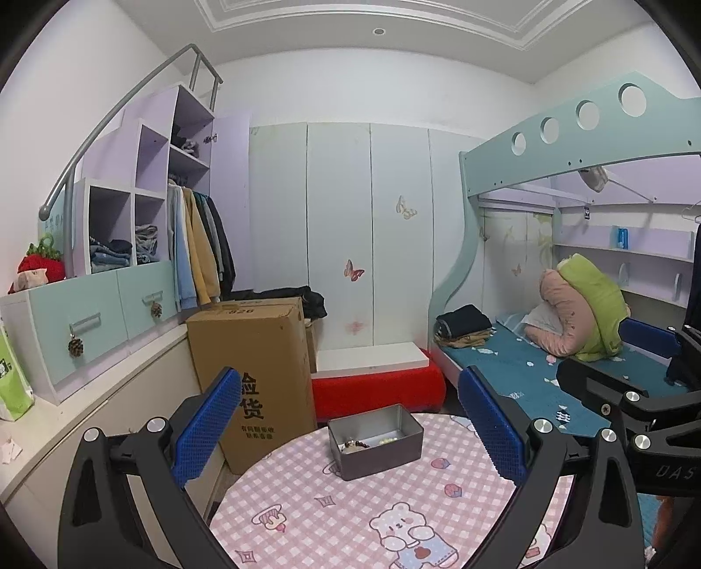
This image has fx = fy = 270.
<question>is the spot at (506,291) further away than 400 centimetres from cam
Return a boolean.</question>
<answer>False</answer>
